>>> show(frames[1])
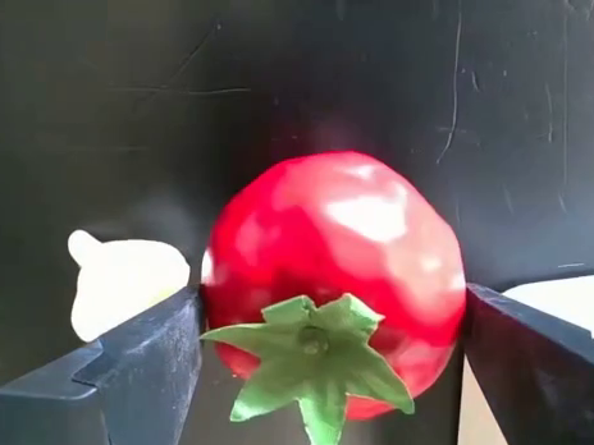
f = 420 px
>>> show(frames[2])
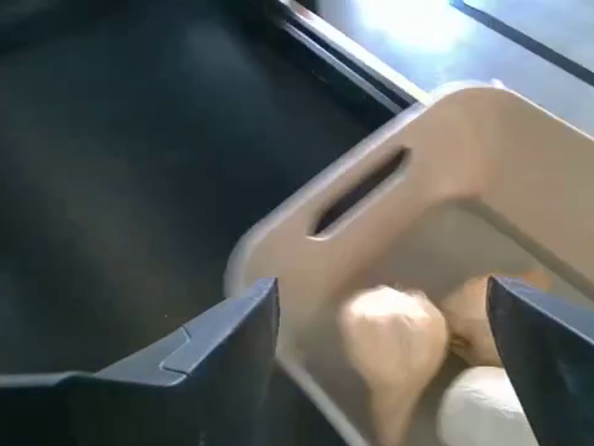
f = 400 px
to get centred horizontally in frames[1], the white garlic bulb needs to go right.
